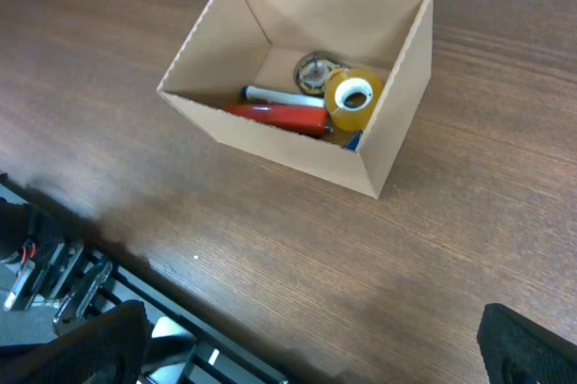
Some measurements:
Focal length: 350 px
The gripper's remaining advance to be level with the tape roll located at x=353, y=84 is 10.3 inches.
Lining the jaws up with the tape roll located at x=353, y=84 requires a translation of 1.3 inches right and 1.1 inches up.
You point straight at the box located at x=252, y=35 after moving 2.7 inches left and 2.7 inches up.
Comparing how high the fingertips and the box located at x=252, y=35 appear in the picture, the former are lower.
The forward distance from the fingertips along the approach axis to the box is 13.0 inches.
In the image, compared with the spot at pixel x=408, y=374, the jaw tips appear higher.
